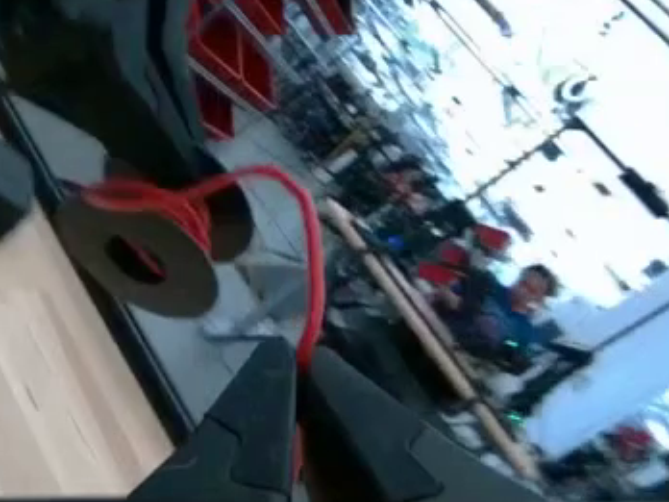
pixel (581, 2) distance to camera (inches) ... 144.2
distance camera to pixel (85, 479) (inches) ... 14.7
distance from camera to pixel (227, 358) (inches) ... 102.7
